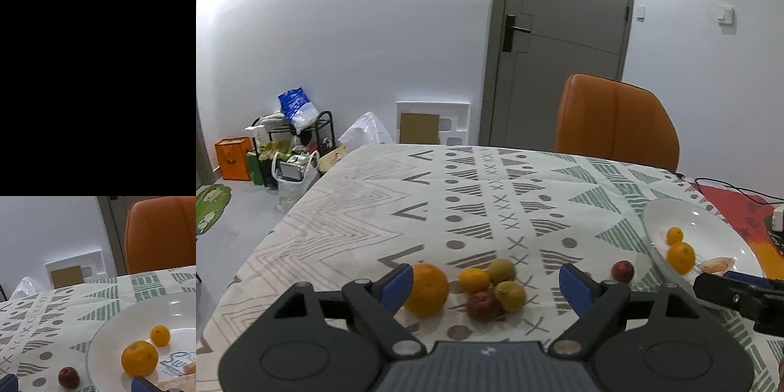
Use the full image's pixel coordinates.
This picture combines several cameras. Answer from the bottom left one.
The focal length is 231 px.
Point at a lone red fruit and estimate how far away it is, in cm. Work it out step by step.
Pixel: (69, 377)
Edge pixels: (67, 366), (70, 389)
Apparent size = sqrt((70 - 67)^2 + (389 - 366)^2) = 23 px
True size ≈ 2.7 cm
Distance = focal length * true size / apparent size = 231 * 2.7 / 23 = 27.1 cm
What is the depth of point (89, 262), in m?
1.705
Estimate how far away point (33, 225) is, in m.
1.662
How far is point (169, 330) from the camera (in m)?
0.278
